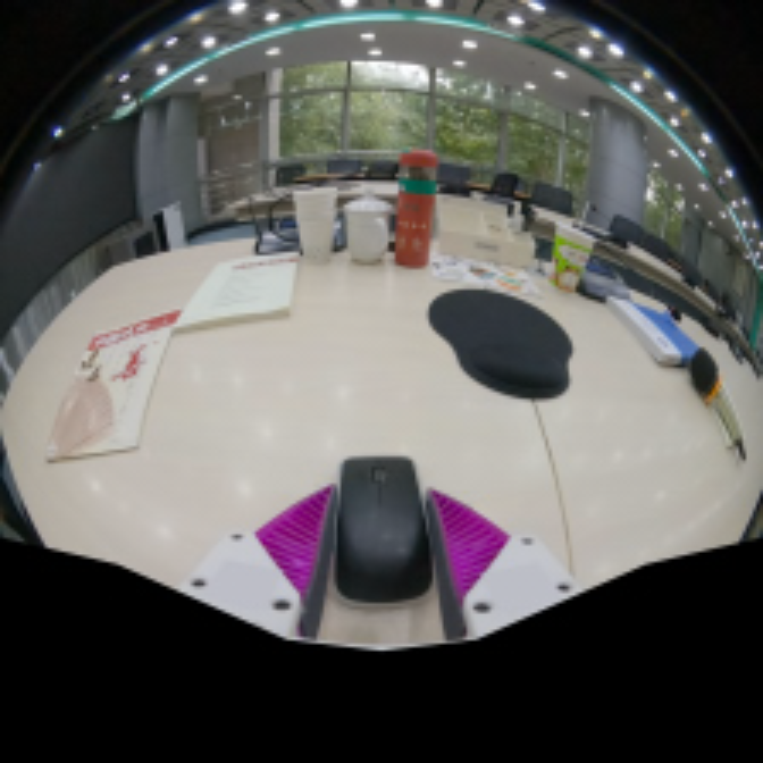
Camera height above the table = 197 millimeters
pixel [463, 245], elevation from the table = 30 millimeters
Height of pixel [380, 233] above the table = 66 millimeters
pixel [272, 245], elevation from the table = 23 millimeters
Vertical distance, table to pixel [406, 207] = 116 millimeters
